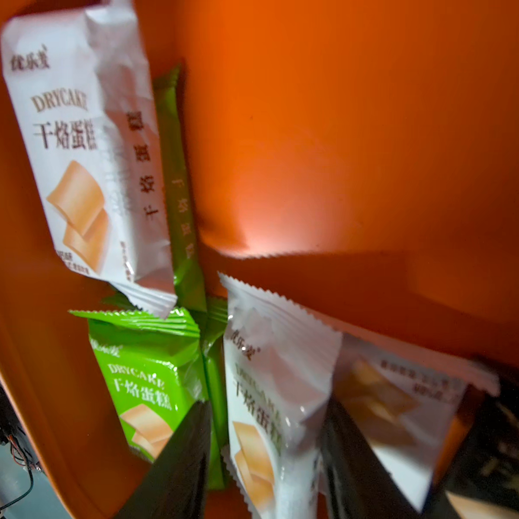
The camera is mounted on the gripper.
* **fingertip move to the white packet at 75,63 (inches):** left: 1.9, up: 3.7, forward: 0.9
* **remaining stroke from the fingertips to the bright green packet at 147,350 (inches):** 0.7
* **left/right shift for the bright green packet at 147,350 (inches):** left: 1.6
